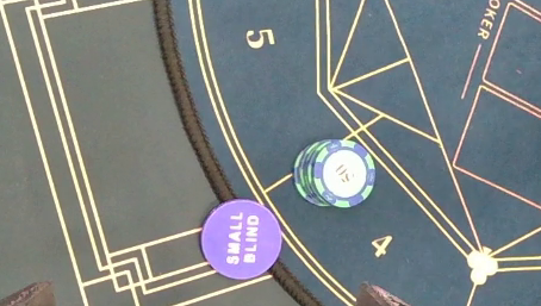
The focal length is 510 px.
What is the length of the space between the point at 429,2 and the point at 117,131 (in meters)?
0.220

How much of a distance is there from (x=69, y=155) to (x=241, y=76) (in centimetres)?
11.0

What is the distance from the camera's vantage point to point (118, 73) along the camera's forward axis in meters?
0.294

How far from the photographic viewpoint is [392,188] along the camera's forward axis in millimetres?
335

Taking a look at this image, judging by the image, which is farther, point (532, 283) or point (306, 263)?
point (532, 283)

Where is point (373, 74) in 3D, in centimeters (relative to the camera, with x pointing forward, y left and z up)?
(33.9, -6.5, 4.9)

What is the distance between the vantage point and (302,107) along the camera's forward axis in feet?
1.055

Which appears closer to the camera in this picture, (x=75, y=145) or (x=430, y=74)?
(x=75, y=145)

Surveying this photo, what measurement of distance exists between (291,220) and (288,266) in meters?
0.028

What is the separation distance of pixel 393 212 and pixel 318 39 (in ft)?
0.390

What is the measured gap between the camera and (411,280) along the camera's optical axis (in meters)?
0.333

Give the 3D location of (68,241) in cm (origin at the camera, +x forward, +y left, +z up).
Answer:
(27.6, 11.4, -4.9)

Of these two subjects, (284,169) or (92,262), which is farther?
(284,169)

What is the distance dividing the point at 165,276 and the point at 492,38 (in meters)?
0.270

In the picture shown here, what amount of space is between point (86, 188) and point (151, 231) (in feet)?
0.145

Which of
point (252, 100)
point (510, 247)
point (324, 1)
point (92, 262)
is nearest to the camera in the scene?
point (92, 262)

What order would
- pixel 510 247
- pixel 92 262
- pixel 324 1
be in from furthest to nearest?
1. pixel 510 247
2. pixel 324 1
3. pixel 92 262

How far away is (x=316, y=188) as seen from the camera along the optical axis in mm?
300

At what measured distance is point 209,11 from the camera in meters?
0.310

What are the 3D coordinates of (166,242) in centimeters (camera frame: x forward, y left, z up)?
(29.1, 6.1, -5.2)

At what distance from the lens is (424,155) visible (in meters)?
0.344

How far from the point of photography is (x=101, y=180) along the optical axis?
285mm

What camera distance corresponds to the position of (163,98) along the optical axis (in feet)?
0.985
